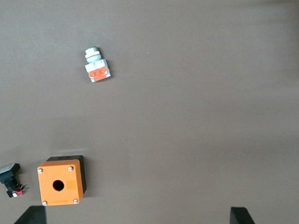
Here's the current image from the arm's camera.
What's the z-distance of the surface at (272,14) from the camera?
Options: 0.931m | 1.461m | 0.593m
0.593m

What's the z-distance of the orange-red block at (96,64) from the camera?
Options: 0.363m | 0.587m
0.587m

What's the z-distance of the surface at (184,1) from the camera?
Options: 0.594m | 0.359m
0.594m

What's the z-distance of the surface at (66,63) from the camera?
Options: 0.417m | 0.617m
0.617m

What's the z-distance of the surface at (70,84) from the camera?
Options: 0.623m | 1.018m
0.623m

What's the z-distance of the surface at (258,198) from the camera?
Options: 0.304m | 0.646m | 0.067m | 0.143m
0.646m

